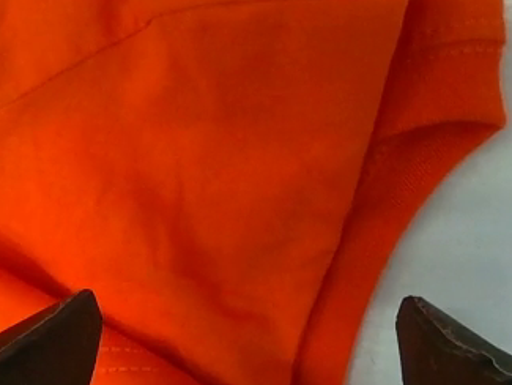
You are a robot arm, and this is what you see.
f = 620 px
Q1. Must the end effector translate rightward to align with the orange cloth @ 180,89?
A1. No

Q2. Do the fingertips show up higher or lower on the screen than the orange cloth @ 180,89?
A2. Lower

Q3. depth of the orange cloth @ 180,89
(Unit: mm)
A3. 172 mm

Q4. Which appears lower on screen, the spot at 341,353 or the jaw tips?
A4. The spot at 341,353

